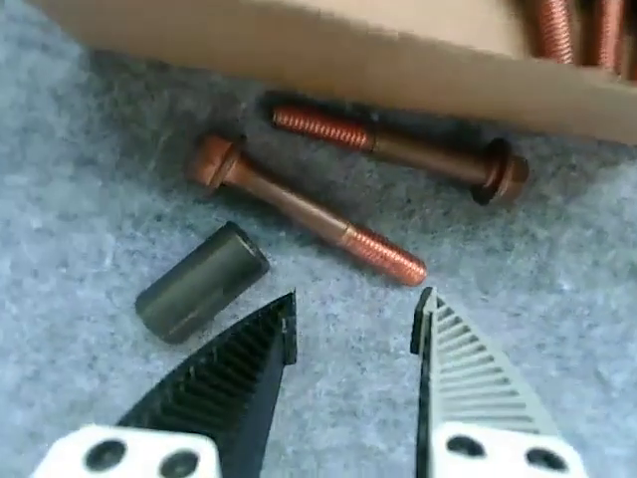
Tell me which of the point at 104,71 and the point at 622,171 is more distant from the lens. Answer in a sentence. Of the pair the point at 104,71 and the point at 622,171, the one farther out is the point at 622,171.
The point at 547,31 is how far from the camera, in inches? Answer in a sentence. The distance between the camera and the point at 547,31 comes out to 5 inches.
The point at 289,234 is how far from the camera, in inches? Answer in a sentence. The camera depth at the point at 289,234 is 5 inches.
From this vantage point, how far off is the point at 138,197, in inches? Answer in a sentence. The camera is separated from the point at 138,197 by 5 inches.
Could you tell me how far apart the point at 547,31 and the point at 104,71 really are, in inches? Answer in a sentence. The 3D distance between the point at 547,31 and the point at 104,71 comes to 5 inches.
